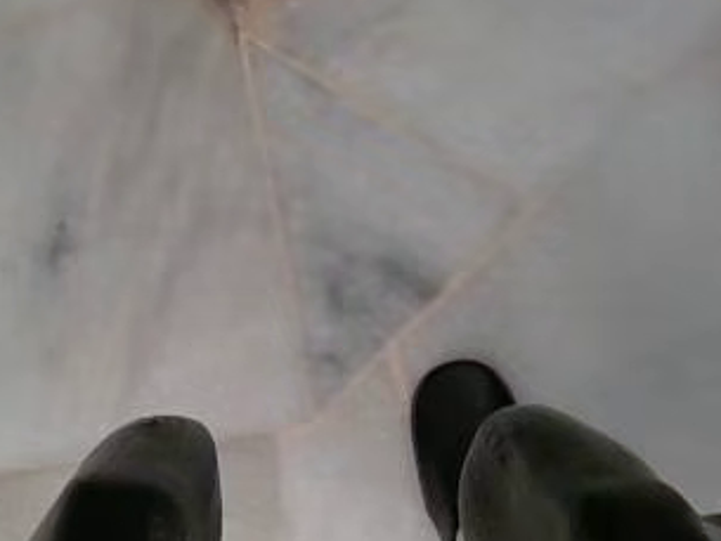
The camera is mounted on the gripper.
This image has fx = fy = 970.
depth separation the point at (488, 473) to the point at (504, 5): 0.572 m
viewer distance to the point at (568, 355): 0.640 m
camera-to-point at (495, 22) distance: 0.665 m
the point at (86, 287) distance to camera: 0.681 m
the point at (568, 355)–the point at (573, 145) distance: 0.137 m
